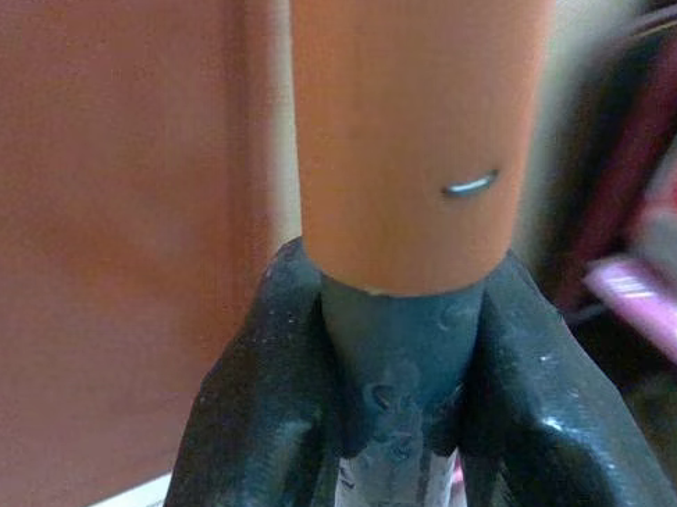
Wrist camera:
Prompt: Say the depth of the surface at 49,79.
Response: The depth is 43.7 cm.

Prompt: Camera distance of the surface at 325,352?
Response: Its depth is about 6.9 cm.

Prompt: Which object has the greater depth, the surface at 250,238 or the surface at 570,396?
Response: I'd go with the surface at 250,238.

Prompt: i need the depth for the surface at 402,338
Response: 6.3 cm.

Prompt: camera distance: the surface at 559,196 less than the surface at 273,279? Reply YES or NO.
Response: NO

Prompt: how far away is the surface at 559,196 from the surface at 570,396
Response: Best guess: 83.3 cm.

